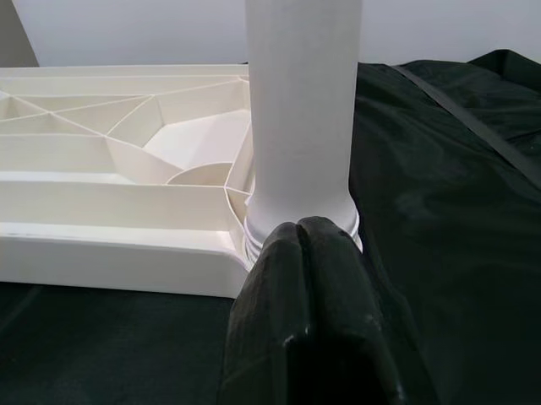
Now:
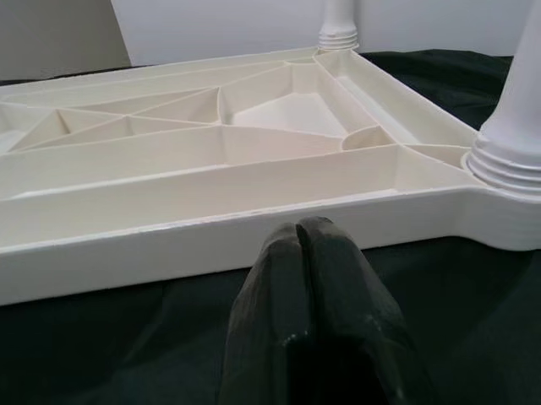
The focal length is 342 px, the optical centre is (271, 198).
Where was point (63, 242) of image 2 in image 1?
out of view
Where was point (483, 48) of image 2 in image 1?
[363, 60]
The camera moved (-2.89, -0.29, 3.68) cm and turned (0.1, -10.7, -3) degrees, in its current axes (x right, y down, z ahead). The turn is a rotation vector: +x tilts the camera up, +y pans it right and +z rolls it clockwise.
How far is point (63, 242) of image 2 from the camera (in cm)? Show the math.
Match in image 1: out of view, so can't triangulate
Estimated depth ~ 15.6 cm
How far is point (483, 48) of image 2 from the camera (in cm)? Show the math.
Match in image 1: (363, 60)
Lens distortion: small
With the camera's turn undone = (363, 60) rotated by (-0.1, 10.7, 3) degrees = (444, 58)
Disparity in x = 444 - 483 = -39 px
Pixels from centre = 444 - 271 = 173 px
Depth = (focal length * move right - pixels from centre * move ahead) / disparity = (342 * (-2.89) - 173 * 3.68) / (-39) = (-988.38 - 636.64) / (-39) = -1625.02 / (-39) = 41.7 cm
